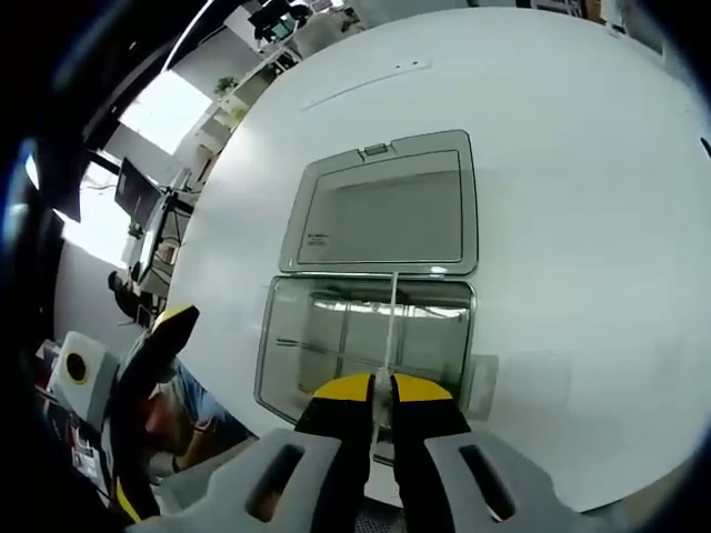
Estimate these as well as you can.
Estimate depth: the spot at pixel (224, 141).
3.140 meters
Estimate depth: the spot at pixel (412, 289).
0.153 meters
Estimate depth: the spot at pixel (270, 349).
0.184 meters
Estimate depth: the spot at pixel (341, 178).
0.211 meters
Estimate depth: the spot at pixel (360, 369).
0.180 meters
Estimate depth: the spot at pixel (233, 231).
0.358 meters
